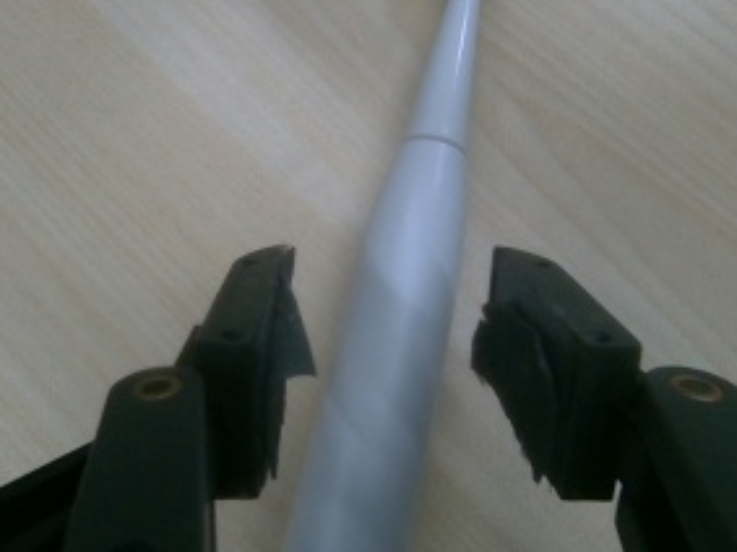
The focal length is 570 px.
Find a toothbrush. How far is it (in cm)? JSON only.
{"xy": [363, 469], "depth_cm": 11.4}
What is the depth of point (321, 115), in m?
0.158
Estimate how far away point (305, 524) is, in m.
0.116
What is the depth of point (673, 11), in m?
0.166
